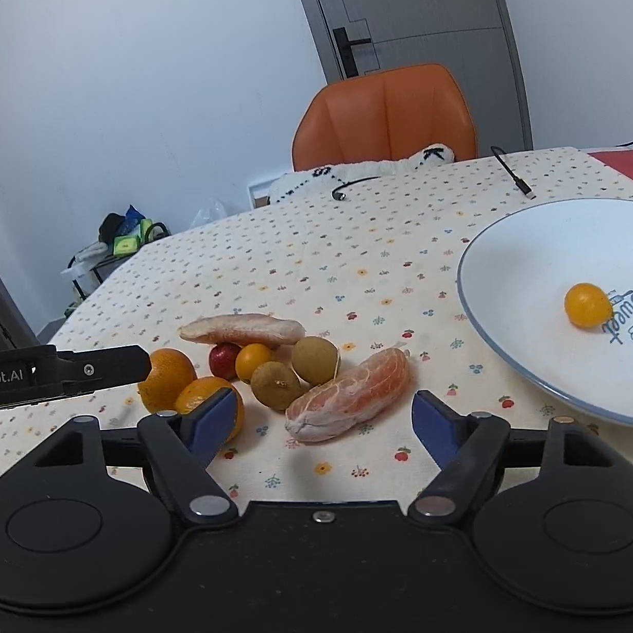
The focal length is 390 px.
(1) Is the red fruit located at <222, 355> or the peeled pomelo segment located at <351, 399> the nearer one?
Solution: peeled pomelo segment
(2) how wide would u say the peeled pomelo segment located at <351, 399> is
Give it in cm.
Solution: 2.4
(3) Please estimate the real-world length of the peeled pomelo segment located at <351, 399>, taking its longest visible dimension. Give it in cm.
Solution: 6.9
